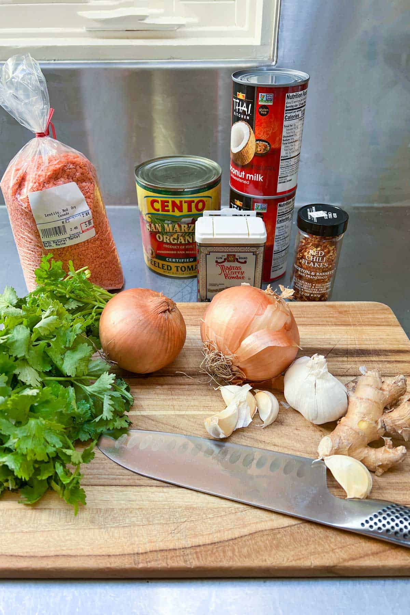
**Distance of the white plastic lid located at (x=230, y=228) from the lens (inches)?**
25.2 in

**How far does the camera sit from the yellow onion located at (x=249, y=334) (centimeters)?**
58.0 cm

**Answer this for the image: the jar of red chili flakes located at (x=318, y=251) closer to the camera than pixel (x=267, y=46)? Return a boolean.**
true

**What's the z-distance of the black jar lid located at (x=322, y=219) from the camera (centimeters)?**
64.2 cm

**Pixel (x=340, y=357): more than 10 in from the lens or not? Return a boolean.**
true

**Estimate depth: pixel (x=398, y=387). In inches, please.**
22.3 in

